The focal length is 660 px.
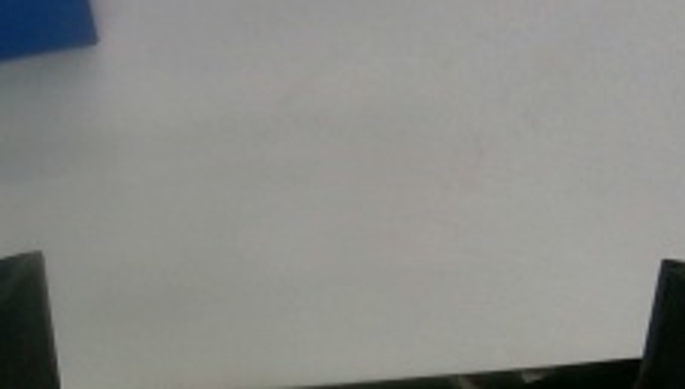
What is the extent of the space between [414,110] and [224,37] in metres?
0.070

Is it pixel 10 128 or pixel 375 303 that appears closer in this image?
pixel 10 128

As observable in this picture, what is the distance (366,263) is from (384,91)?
2.52 inches

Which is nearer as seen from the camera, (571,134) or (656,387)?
(656,387)

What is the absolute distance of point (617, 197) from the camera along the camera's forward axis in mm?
249

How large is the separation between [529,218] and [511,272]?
22mm

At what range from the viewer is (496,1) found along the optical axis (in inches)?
8.92

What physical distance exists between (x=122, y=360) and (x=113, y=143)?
8.8cm

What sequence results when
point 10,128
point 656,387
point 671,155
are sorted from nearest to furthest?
1. point 656,387
2. point 10,128
3. point 671,155

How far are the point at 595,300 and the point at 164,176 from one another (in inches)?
6.71

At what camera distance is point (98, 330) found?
24.8 cm

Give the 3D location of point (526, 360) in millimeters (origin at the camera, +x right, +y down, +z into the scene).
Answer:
(73, 67, 266)

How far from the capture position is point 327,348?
258 millimetres

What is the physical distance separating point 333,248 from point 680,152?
128 mm

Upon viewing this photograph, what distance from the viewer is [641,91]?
0.239 meters

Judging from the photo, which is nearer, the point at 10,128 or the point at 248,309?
the point at 10,128

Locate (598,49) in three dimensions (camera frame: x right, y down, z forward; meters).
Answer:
(0.086, -0.048, 0.234)

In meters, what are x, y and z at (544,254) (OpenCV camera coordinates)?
(0.075, 0.023, 0.253)

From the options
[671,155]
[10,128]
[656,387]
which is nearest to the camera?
[656,387]

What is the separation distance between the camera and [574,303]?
0.853 feet

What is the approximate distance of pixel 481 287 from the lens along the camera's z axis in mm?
255

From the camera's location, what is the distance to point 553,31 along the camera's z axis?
231 mm

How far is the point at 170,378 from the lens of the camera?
0.841 feet
